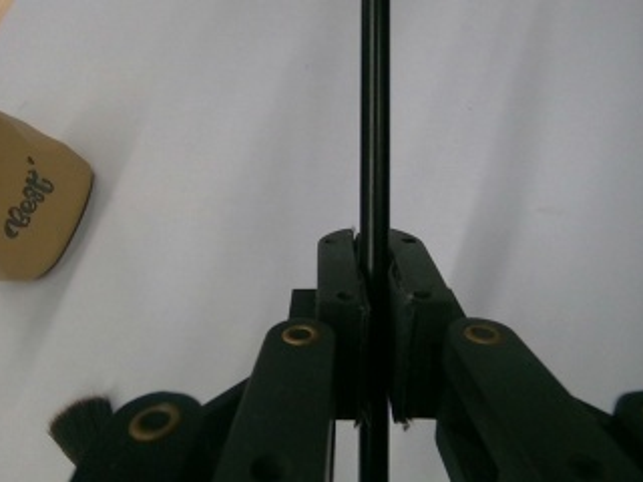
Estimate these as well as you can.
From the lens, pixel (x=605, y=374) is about 133mm away.
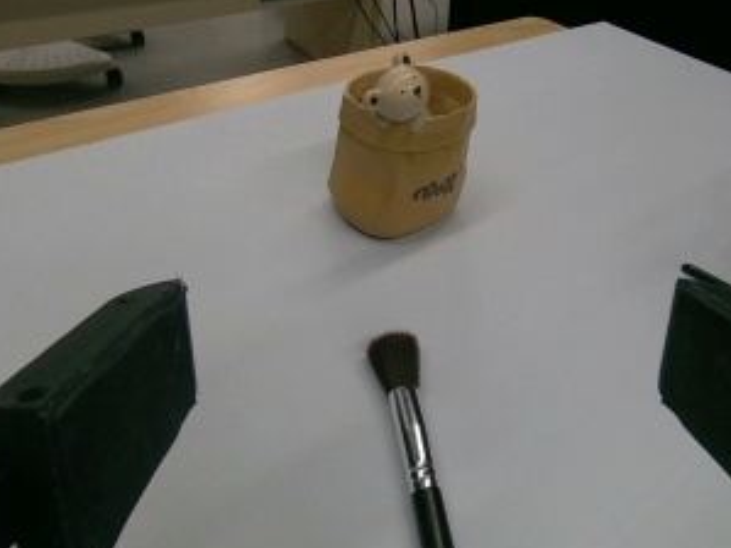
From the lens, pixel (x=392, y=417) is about 233mm away.
